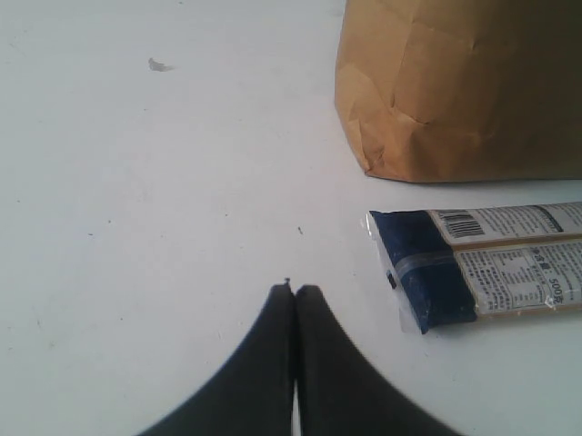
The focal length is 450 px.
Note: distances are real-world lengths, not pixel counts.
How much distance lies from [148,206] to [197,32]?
12.60 inches

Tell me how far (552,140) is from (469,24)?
131 millimetres

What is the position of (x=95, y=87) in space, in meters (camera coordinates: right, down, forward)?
(-0.195, -0.111, 0.451)

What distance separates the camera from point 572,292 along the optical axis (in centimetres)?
27.1

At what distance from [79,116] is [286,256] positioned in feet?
0.81

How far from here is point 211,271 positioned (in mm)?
291

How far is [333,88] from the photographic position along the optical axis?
1.607 ft

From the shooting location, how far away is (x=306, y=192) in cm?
35.8

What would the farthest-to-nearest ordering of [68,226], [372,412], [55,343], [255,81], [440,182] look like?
[255,81] > [440,182] > [68,226] > [55,343] > [372,412]

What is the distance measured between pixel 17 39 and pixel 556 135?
0.55 m

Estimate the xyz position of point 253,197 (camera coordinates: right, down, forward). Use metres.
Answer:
(-0.029, 0.000, 0.348)

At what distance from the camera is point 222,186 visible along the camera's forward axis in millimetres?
355

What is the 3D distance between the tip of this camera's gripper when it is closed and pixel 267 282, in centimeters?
17.1

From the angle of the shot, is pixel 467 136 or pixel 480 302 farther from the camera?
pixel 467 136

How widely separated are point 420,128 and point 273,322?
0.26 m

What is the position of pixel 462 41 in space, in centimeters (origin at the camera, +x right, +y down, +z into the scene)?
(10.5, -9.6, 27.6)

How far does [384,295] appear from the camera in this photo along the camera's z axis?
0.29m

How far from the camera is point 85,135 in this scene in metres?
0.39

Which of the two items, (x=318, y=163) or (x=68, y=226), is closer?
(x=68, y=226)

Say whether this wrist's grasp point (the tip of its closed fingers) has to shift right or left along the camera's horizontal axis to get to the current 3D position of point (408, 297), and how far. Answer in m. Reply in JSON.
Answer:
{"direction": "right", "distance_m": 0.068}

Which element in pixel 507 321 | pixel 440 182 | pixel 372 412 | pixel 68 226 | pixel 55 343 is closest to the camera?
pixel 372 412

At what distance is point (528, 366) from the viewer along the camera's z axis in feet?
0.84

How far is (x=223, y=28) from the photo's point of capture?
580mm

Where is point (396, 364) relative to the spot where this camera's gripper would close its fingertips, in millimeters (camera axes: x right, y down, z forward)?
(58, 61, 132)

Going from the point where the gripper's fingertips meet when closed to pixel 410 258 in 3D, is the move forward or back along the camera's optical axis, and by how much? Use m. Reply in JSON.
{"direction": "forward", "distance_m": 0.154}

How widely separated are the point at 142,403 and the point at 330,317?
0.17 meters

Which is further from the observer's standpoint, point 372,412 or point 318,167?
point 318,167
